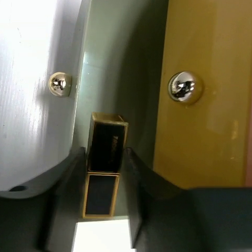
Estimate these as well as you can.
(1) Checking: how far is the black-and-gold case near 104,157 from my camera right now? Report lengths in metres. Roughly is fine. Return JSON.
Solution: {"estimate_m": 0.14}
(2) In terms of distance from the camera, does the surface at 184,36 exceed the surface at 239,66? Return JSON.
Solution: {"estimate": true}
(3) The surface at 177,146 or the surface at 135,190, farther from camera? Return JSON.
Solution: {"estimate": "surface at 177,146"}
